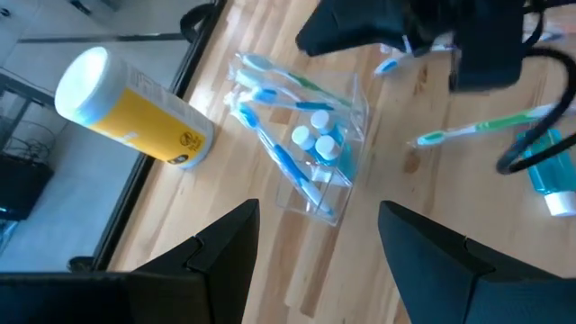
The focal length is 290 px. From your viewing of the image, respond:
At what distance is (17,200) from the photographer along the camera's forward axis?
222.2 centimetres

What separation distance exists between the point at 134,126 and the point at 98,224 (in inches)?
76.23

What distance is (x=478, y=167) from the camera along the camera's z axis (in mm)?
333

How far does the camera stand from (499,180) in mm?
320

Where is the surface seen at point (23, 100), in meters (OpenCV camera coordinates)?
(-2.260, -0.546, 2.448)

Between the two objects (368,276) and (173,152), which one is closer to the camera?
(368,276)

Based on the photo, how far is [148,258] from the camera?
50.0cm

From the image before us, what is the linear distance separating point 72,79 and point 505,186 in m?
0.546

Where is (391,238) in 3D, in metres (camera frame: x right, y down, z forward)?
(0.032, 0.023, 0.092)

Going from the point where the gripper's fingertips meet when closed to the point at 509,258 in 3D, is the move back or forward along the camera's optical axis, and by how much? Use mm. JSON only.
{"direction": "back", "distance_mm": 46}

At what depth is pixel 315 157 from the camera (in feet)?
1.132

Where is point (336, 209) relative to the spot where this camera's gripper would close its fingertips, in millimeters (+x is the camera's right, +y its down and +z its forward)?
(51, 40, 278)

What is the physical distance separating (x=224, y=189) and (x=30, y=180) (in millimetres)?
2630

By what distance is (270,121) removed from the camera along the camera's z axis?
0.487m

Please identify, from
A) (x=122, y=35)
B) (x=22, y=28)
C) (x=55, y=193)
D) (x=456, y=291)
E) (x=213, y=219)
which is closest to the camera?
(x=456, y=291)

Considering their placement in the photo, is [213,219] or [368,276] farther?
[213,219]

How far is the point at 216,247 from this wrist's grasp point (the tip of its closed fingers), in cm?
5.0

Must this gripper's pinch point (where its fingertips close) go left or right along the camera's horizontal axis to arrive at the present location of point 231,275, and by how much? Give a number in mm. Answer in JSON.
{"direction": "left", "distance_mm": 25}

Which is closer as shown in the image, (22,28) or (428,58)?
(428,58)

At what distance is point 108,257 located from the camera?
53.6 centimetres

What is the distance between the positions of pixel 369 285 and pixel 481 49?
0.269 meters

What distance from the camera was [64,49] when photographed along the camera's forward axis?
300.1cm

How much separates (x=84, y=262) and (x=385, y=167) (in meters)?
0.565

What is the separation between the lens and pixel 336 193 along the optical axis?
39.7 cm

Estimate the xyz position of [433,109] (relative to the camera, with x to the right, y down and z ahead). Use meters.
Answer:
(0.187, -0.072, 0.378)

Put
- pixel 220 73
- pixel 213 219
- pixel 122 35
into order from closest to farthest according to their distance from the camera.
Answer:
pixel 213 219
pixel 220 73
pixel 122 35

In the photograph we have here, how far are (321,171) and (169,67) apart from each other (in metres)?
2.196
